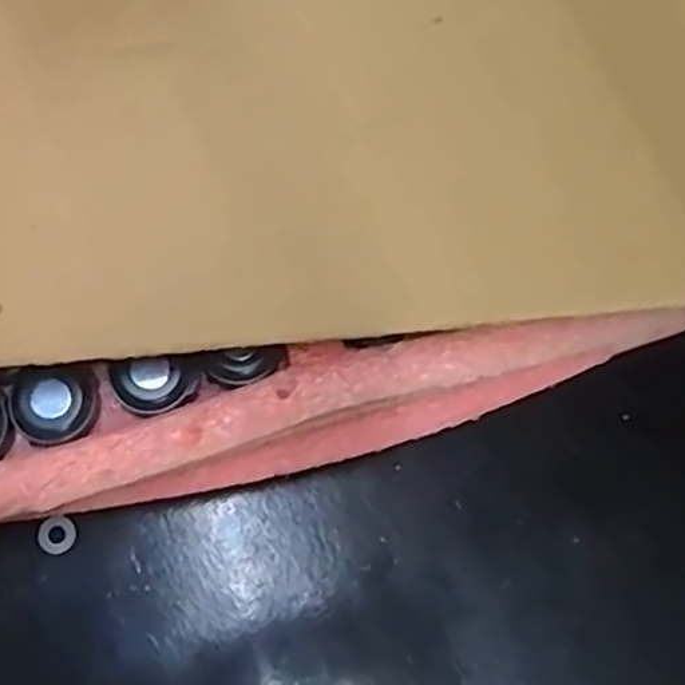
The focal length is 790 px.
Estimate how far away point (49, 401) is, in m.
0.264
